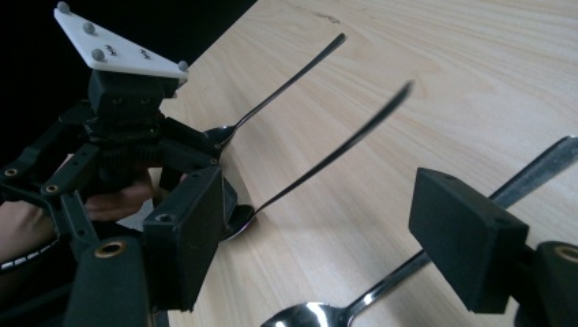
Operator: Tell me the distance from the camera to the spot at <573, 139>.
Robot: It's roughly 134 mm from the lens.
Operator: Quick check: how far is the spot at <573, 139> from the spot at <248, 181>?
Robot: I'd say 196 mm.
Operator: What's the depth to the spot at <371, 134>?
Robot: I'd say 200 mm.
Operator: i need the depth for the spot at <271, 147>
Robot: Roughly 248 mm from the viewpoint.
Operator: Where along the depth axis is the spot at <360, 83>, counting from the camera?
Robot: Maybe 230 mm.
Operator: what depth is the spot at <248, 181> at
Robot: It's roughly 242 mm from the lens.
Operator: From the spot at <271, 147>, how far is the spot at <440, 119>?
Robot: I'd say 127 mm.
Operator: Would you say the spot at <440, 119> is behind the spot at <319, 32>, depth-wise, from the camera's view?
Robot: no
